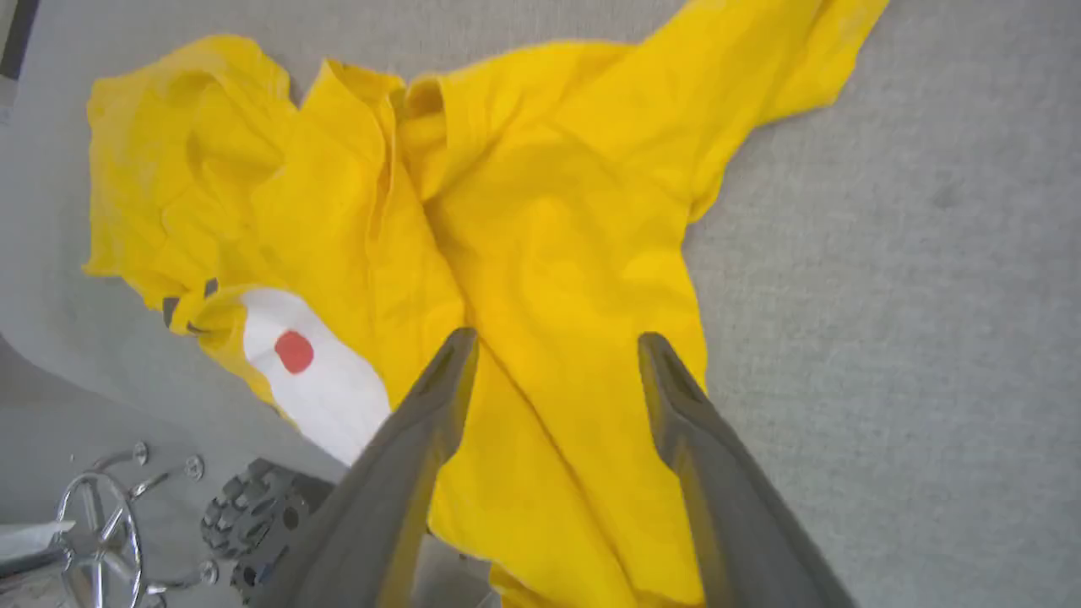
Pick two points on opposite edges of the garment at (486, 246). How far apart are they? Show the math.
True size ≈ 17.1 cm
Edge pixels: (486, 61), (486, 560)
Size in pixels = 560 - 61 = 499 px
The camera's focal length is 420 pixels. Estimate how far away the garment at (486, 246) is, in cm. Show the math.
Depth = focal length · true size / size in pixels = 420 · 17.1 / 499 = 14.4 cm
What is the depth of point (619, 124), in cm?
11.9
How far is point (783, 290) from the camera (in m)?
0.133
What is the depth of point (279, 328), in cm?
19.7
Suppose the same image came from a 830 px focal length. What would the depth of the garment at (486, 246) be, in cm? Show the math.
Depth = focal length · true size / size in pixels = 830 · 17.1 / 499 = 28.4 cm
